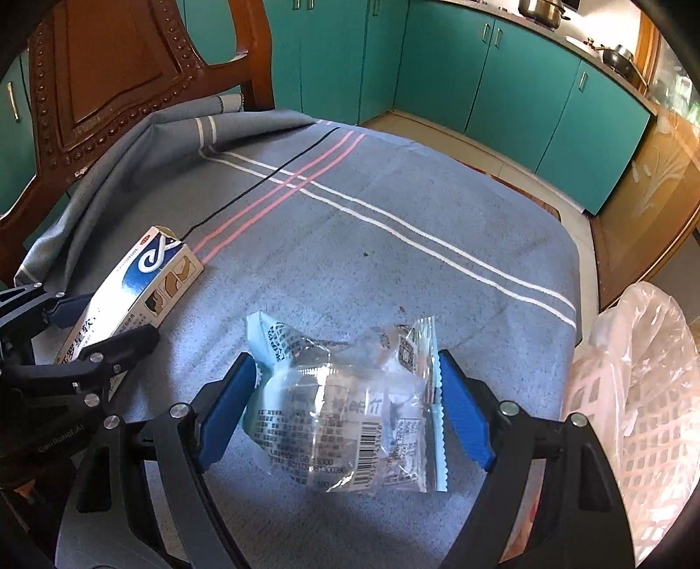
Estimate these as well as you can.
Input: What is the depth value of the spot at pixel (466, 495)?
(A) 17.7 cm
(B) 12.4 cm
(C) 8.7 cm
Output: (C)
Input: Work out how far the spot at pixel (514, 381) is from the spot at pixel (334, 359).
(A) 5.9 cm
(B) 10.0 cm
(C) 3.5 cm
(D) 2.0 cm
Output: (B)
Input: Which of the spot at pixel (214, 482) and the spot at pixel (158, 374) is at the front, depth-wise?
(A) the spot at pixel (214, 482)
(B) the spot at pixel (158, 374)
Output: (A)
